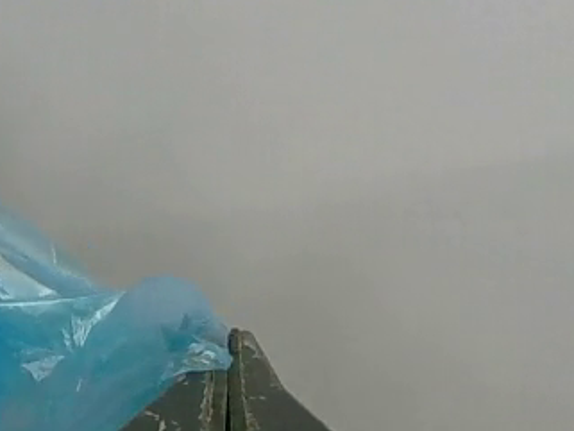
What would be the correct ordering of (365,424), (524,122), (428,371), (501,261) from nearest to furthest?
(524,122), (501,261), (428,371), (365,424)

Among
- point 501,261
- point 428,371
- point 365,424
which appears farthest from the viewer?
point 365,424

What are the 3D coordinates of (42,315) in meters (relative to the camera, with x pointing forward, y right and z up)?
(0.136, -0.049, -0.020)

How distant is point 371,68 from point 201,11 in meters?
0.140

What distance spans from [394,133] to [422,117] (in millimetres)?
24

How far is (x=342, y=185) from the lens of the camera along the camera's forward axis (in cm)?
55.6

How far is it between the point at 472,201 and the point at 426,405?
7.27 inches

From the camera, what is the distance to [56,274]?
0.483 feet

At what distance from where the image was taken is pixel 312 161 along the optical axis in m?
0.557

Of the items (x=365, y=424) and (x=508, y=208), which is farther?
(x=365, y=424)

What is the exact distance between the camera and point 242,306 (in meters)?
0.621

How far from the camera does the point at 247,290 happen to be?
0.614 m

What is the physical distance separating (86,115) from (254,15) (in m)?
0.178

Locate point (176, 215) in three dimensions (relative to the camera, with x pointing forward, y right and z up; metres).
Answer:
(0.611, -0.098, 0.000)

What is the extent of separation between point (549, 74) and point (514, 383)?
0.792ft

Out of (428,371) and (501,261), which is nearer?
(501,261)

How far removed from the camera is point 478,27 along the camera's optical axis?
0.491 m

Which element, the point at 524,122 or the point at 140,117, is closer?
the point at 524,122

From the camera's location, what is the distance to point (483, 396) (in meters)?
0.576

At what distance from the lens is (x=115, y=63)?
0.583 m

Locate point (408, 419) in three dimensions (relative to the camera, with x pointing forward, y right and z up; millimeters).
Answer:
(606, 105, -177)

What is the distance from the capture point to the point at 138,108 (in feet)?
1.934

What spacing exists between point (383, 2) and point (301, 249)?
0.202 meters
